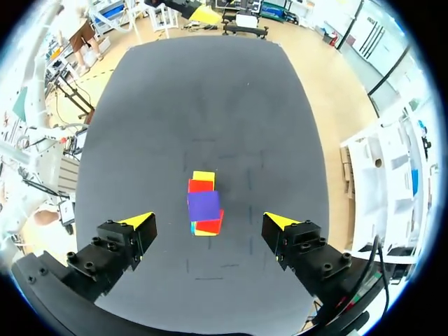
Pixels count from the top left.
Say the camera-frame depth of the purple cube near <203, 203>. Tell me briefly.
The depth of the purple cube near <203, 203> is 161 mm.

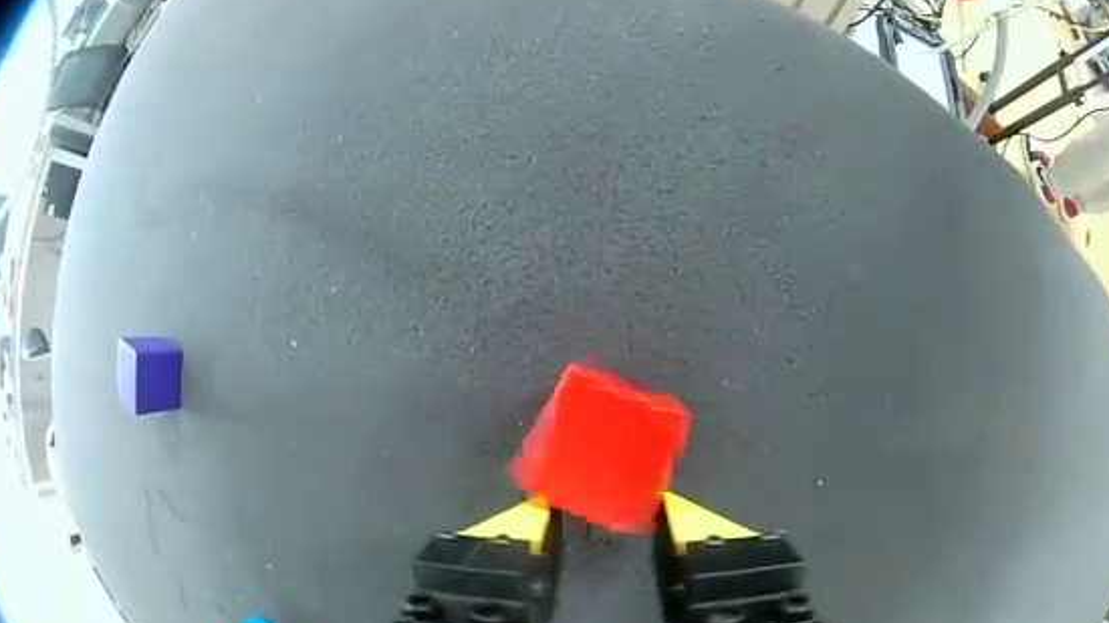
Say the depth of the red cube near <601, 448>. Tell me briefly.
The depth of the red cube near <601, 448> is 88 mm.

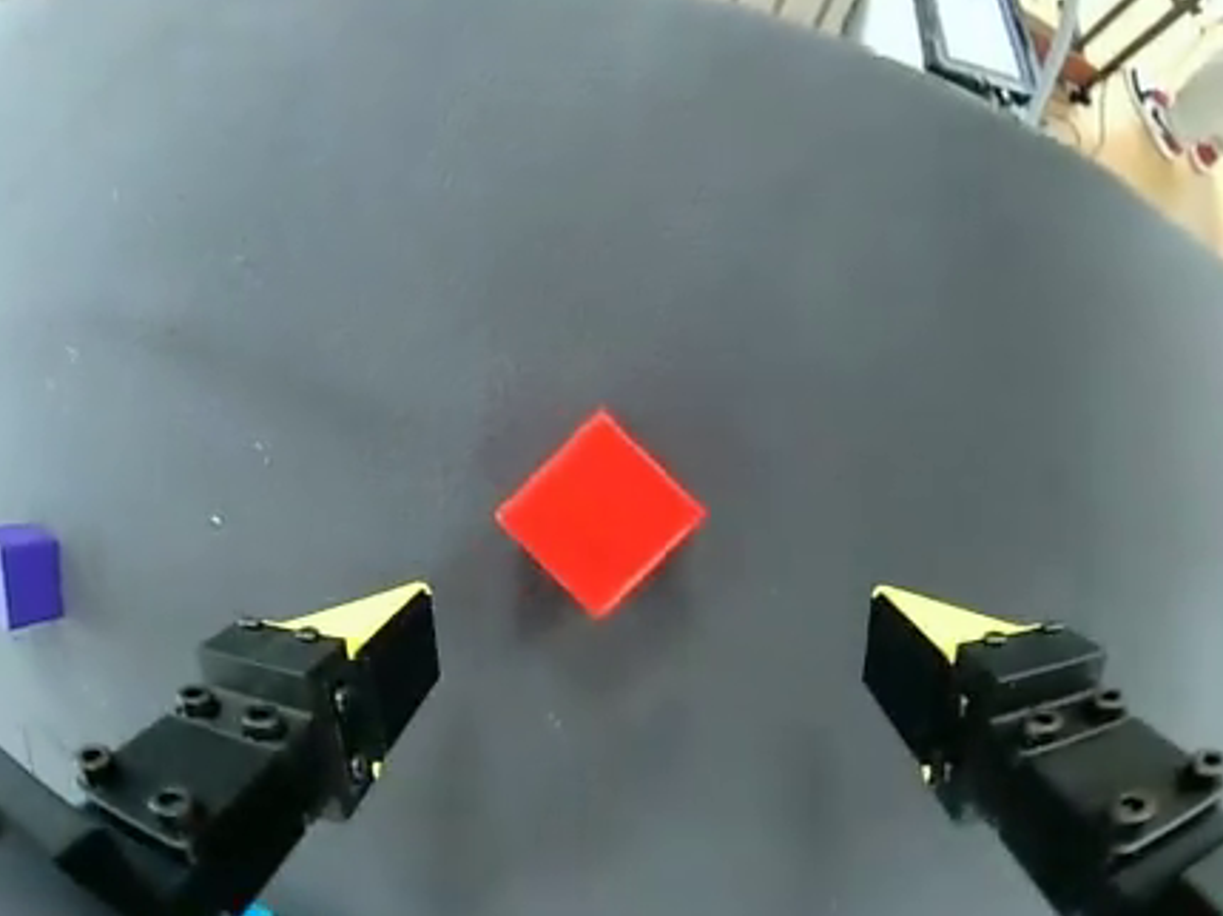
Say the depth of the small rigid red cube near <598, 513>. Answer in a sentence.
The depth of the small rigid red cube near <598, 513> is 113 mm.

